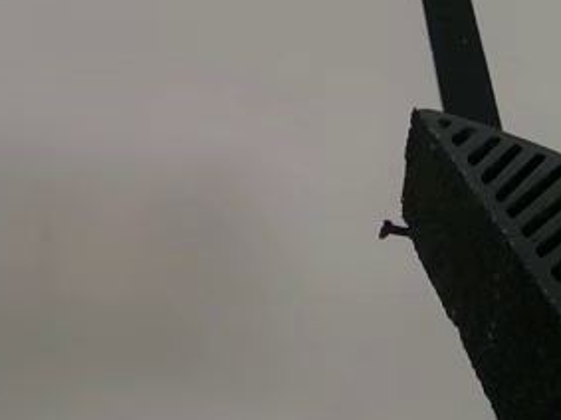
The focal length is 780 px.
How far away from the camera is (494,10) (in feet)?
1.270

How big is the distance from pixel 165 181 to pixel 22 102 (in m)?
0.078

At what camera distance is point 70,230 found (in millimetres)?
303

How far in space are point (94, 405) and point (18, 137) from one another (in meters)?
0.123

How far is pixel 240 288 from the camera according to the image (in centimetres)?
29.7

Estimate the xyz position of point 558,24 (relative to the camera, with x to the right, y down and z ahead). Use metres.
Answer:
(0.134, -0.090, 0.385)

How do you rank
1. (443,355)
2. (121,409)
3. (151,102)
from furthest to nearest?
(151,102) → (443,355) → (121,409)

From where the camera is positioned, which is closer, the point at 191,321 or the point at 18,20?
the point at 191,321

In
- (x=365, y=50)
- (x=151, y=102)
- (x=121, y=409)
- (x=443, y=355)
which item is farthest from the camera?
(x=365, y=50)

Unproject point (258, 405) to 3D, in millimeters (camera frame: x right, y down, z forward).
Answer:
(-8, 67, 274)

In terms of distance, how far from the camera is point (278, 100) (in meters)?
0.348

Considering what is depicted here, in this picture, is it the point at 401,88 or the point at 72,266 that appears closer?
the point at 72,266

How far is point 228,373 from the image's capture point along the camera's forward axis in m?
0.279

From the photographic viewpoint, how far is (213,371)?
27.9 cm

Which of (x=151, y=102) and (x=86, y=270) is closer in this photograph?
(x=86, y=270)

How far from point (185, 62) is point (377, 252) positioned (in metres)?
0.126

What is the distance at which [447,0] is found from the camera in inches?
15.32

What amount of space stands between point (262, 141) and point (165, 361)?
4.15 inches

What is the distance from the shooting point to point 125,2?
37.5 cm

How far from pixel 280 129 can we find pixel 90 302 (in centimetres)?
11.1

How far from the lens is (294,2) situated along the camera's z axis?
38.3cm

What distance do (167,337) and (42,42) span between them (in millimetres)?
161

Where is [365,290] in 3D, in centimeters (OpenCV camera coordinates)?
(3.1, 3.0, 30.1)
